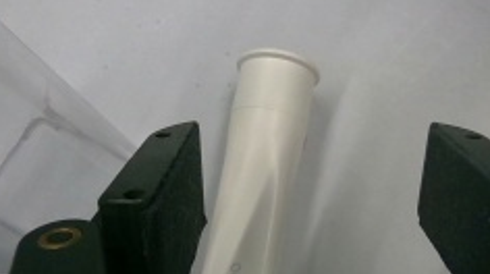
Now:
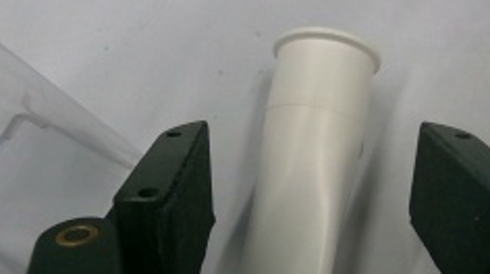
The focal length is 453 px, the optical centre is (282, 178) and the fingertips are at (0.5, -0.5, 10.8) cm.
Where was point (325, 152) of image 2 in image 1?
[274, 143]
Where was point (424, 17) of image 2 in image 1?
[359, 40]
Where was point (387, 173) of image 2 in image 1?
[326, 162]
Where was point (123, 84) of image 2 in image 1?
[121, 93]
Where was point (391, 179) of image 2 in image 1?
[331, 168]
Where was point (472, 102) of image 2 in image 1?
[396, 107]
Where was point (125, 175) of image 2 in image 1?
[113, 175]
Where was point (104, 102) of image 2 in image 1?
[106, 108]
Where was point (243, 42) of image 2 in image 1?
[216, 61]
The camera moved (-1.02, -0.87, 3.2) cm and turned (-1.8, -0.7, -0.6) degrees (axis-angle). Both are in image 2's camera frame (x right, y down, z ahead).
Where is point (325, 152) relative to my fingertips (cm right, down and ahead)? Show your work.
Match in image 1: (274, 143)
Lens distortion: small
Corrected for the turn = (274, 143) rotated by (1.8, 0.7, 0.6) degrees = (280, 129)
Shift in x = 280 - 325 = -45 px
Pixels from centre = 280 - 282 = -2 px
Depth = (focal length * move right - pixels from centre * move ahead) / shift = (453 * (-1.02) - (-2) * 3.2) / (-45) = (-462.06 - (-6.4)) / (-45) = -455.66 / (-45) = 10.1 cm
Right of the camera = (x - centre x) * depth / focal length = (325 - 282) * 10.1 / 453 = 1.0 cm
Down from the camera = (y - centre y) * depth / focal length = (152 - 178) * 10.1 / 453 = -0.6 cm
Offset = (right, down, depth) - fingertips = (1.0, -0.6, 10.1) - (0.5, -0.5, 10.8) = (0.5, -0.1, -0.7) cm
Between the fingers? yes
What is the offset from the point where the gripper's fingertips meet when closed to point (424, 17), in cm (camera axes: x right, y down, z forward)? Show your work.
Match in image 1: (359, 40)
Lens distortion: small
Corrected for the turn = (359, 40) rotated by (1.8, 0.7, 0.6) degrees = (367, 25)
Shift in x = 367 - 424 = -57 px
Pixels from centre = 367 - 282 = 85 px
Depth = (focal length * move right - pixels from centre * move ahead) / shift = (453 * (-1.02) - 85 * 3.2) / (-57) = (-462.06 - 272) / (-57) = -734.06 / (-57) = 12.9 cm
Right of the camera = (x - centre x) * depth / focal length = (424 - 282) * 12.9 / 453 = 4.0 cm
Down from the camera = (y - centre y) * depth / focal length = (17 - 178) * 12.9 / 453 = -4.6 cm
Offset = (right, down, depth) - fingertips = (4.0, -4.6, 12.9) - (0.5, -0.5, 10.8) = (3.5, -4.1, 2.1) cm
Between the fingers? no
